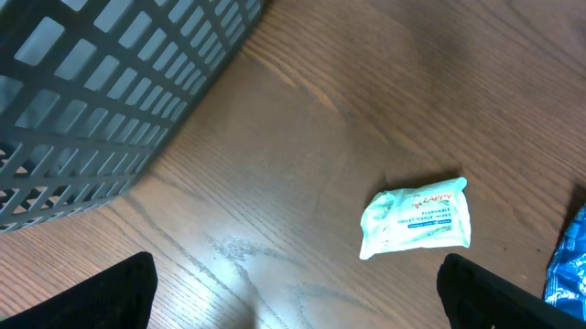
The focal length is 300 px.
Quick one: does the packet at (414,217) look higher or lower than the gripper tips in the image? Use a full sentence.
In the image, the packet at (414,217) appears higher than the gripper tips.
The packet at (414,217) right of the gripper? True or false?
True.
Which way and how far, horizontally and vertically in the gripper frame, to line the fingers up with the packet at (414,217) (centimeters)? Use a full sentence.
The alignment correction needed for the packet at (414,217) in the gripper frame is 14 centimeters right and 13 centimeters down.
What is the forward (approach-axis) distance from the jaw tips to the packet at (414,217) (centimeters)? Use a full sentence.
Moving straight along its axis, the tool tip reaches the level of the packet at (414,217) after 21 centimeters.
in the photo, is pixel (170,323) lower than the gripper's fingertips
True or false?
True.
